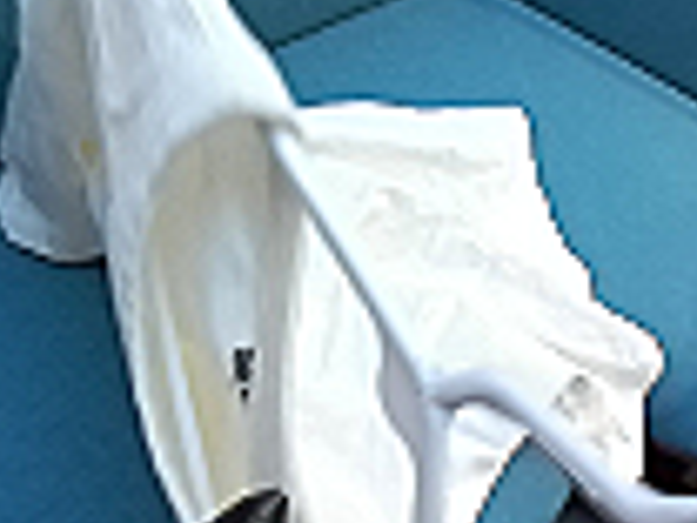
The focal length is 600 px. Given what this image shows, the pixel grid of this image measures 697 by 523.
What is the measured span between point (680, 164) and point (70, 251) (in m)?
0.737

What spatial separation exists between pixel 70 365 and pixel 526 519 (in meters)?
0.372

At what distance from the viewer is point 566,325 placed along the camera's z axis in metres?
0.541

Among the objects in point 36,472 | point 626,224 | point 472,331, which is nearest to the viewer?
point 36,472

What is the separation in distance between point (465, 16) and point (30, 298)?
1.988 ft

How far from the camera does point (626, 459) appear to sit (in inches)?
20.22

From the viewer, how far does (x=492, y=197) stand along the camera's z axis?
606mm

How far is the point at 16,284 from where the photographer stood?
44.2 centimetres

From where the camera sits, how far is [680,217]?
731 millimetres

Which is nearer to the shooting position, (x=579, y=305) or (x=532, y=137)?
(x=579, y=305)

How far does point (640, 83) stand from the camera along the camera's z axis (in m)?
0.845

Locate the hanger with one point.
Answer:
[479,392]

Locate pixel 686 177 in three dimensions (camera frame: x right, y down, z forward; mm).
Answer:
(444, -110, 777)

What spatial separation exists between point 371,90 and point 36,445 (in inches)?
18.05

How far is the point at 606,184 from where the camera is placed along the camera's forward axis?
0.708 meters

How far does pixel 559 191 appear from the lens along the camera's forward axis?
67.6 cm

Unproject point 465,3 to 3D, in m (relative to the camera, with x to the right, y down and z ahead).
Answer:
(0.153, -0.337, 0.782)

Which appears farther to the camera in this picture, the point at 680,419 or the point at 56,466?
the point at 680,419
